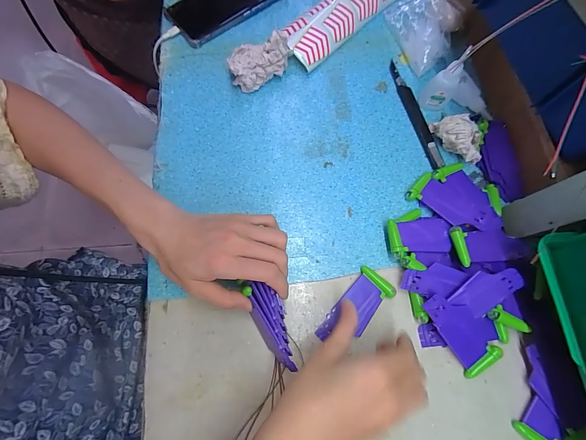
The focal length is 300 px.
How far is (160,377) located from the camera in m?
0.29

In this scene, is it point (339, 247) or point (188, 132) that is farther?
point (188, 132)

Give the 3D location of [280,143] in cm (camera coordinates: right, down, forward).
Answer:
(-1.5, -9.6, 37.0)

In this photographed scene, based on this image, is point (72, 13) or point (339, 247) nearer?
point (339, 247)

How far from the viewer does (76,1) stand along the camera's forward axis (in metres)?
0.49

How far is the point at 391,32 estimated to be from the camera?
0.42m

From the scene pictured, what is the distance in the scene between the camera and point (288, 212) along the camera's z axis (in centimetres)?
34.6

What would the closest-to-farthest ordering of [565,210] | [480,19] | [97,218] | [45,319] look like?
[565,210] < [45,319] < [480,19] < [97,218]

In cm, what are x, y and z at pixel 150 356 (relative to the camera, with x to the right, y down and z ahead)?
(-14.3, 13.7, 29.6)

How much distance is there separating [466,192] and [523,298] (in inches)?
5.03

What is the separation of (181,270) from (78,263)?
0.29 meters

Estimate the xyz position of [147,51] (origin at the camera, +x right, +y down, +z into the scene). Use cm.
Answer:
(-27.2, -31.5, 55.4)

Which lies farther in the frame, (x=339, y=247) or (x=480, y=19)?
(x=480, y=19)

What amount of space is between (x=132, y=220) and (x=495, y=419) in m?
0.40

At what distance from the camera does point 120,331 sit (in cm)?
39.6

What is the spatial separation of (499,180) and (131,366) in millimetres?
526

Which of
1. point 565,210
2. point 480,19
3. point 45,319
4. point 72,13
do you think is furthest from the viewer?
point 72,13

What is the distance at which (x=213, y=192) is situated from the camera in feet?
1.14

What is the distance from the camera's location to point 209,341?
0.996ft

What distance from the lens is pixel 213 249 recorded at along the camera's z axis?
25.4 centimetres

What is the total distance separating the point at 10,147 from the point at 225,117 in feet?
0.70

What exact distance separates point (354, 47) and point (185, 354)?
17.28 inches

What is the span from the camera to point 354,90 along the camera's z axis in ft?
1.30
